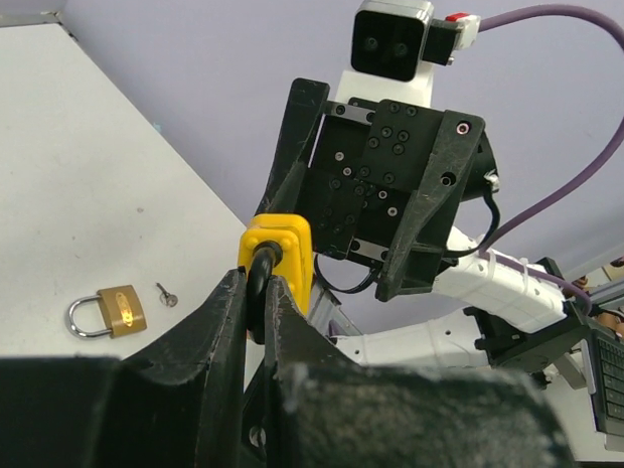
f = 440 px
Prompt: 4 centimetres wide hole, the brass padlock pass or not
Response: No

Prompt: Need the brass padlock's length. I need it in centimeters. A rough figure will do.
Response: 9

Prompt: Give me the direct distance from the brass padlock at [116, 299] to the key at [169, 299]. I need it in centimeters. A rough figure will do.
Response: 9

